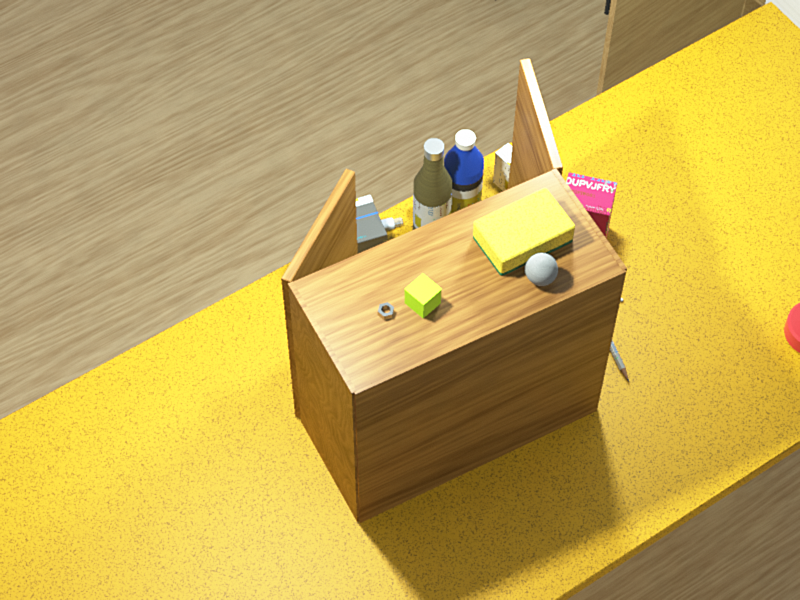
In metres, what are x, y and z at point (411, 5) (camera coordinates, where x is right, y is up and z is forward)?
(0.027, 0.684, 3.937)

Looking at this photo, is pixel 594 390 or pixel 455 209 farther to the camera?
pixel 455 209

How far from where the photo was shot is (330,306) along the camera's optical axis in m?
2.21

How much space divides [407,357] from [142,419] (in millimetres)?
563

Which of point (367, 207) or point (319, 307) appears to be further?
point (367, 207)

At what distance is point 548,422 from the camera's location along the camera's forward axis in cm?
251.0

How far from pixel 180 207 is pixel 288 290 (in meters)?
1.42

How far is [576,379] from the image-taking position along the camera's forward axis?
243.8 centimetres

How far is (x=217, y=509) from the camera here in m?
2.48

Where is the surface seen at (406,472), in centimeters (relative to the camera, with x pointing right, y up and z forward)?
(0.9, -24.5, 240.3)

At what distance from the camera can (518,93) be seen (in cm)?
249.0

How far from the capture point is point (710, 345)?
262.8 cm

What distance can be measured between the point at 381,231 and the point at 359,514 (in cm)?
44.3

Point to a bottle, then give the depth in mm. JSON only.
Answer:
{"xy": [431, 186], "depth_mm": 2592}

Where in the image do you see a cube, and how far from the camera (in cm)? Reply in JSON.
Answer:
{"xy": [423, 295], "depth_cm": 218.1}

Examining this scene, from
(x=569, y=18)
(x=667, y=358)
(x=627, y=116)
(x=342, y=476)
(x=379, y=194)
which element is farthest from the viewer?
(x=569, y=18)

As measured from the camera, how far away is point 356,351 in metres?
2.17

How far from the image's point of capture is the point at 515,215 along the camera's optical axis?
88.40 inches

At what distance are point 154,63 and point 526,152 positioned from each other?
5.129 feet
